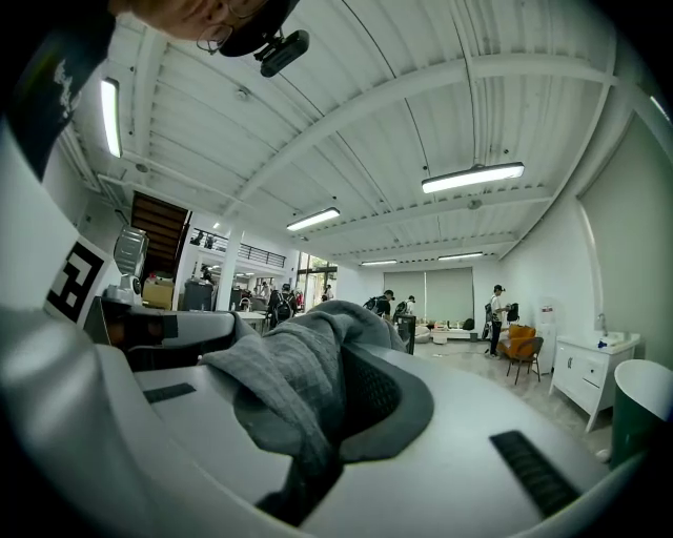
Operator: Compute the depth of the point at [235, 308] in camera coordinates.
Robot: Roughly 305.9 centimetres.
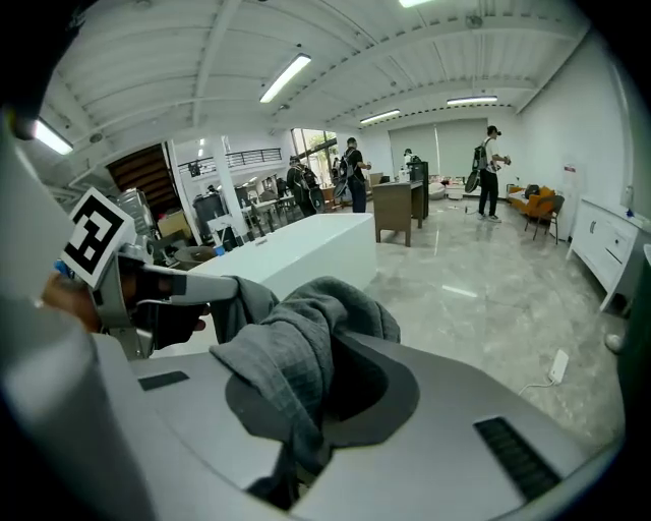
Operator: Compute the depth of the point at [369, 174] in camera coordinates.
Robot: Roughly 545.2 centimetres.
